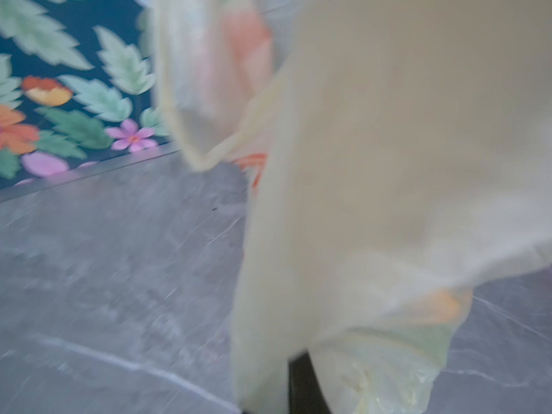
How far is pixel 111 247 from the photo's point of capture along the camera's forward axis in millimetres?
287

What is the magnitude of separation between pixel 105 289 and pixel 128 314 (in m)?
0.041

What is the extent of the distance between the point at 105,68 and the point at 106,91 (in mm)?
28

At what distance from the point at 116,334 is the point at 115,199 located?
6.12 inches

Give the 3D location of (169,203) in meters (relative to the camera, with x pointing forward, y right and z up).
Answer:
(0.308, -0.138, 0.005)

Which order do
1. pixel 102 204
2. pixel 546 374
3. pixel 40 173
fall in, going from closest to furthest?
pixel 546 374, pixel 102 204, pixel 40 173

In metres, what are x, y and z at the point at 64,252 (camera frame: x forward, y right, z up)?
(0.287, -0.252, -0.051)

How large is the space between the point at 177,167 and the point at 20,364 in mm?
245

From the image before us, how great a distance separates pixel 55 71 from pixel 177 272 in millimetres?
242

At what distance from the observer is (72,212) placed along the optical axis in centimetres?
30.9

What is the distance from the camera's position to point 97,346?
0.245 m

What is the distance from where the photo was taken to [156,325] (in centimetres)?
24.9

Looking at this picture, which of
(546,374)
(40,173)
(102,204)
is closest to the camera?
(546,374)

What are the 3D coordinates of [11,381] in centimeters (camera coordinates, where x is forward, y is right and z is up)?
(23.8, -25.3, -15.6)

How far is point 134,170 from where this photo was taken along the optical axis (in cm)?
33.1

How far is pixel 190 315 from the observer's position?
0.252 metres

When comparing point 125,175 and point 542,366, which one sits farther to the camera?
point 125,175

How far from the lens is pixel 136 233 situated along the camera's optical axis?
293 mm

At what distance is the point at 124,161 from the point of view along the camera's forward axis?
35.1 centimetres

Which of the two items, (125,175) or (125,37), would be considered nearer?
(125,37)

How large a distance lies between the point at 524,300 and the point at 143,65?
1.605 ft

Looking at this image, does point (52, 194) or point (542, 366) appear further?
point (52, 194)

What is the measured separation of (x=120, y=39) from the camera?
0.808 feet
